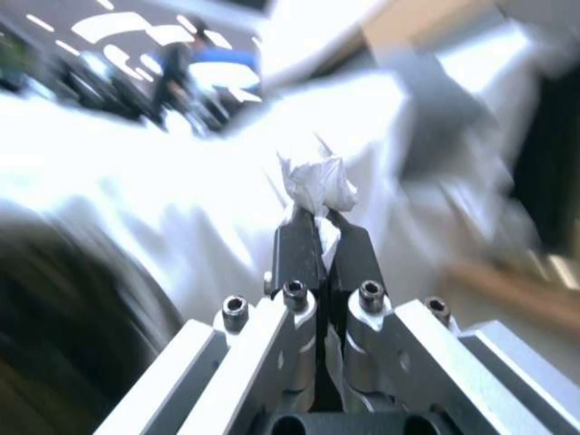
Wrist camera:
Checking: how far is the surface at (515, 308) from my camera right now in centimeters? 39.1
